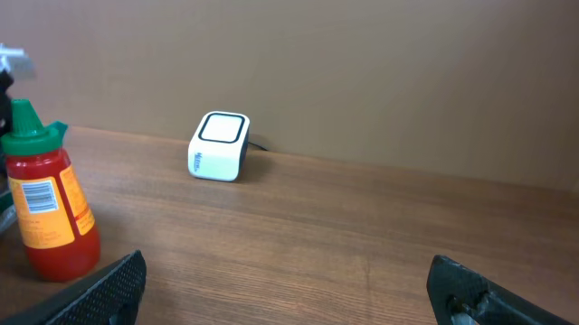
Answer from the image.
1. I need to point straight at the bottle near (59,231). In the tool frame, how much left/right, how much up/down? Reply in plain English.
Move 21.2 cm left and 10.0 cm down.
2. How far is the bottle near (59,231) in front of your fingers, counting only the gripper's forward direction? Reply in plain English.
14.5 cm.
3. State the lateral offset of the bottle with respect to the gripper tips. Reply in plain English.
Something like 21.2 cm left.
